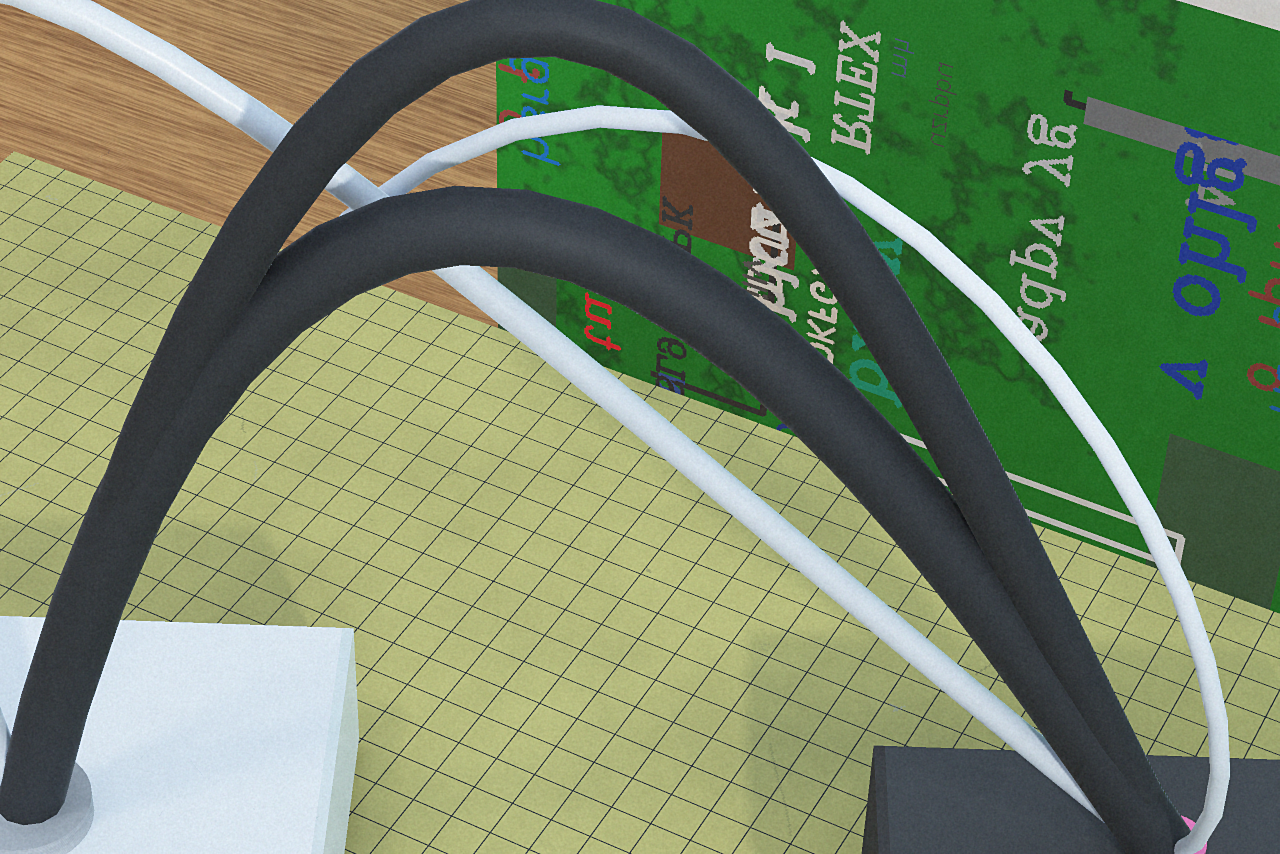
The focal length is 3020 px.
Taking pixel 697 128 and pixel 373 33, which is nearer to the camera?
pixel 697 128

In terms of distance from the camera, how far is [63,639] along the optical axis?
52.8 centimetres

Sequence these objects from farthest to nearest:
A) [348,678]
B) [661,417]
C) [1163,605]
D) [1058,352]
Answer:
[1058,352] → [1163,605] → [348,678] → [661,417]

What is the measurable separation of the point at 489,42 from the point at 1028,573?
14.2cm

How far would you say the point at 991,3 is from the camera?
951 millimetres

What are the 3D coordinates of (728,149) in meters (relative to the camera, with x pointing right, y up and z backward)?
(0.013, 0.041, -0.448)

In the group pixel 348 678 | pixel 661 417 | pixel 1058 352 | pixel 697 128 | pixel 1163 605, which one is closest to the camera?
pixel 697 128

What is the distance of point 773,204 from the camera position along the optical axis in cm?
45.5

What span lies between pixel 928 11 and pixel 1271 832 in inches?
17.38

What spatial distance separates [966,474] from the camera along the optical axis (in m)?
0.495

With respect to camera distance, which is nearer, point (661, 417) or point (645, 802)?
point (661, 417)

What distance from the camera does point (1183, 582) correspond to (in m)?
0.488

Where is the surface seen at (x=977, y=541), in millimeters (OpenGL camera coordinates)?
(57, -19, -510)

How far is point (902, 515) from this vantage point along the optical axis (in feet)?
1.644

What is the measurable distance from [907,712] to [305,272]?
22.8cm

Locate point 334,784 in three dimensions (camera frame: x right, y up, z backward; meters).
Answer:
(-0.059, -0.070, -0.588)

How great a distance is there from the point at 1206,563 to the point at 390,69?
656mm

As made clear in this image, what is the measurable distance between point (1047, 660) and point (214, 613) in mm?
216

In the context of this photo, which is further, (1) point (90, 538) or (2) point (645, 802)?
(2) point (645, 802)

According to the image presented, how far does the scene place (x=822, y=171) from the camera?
0.462 m

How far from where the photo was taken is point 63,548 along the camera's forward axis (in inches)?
26.81

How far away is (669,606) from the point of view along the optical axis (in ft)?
2.204

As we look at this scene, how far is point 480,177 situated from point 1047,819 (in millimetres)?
1327
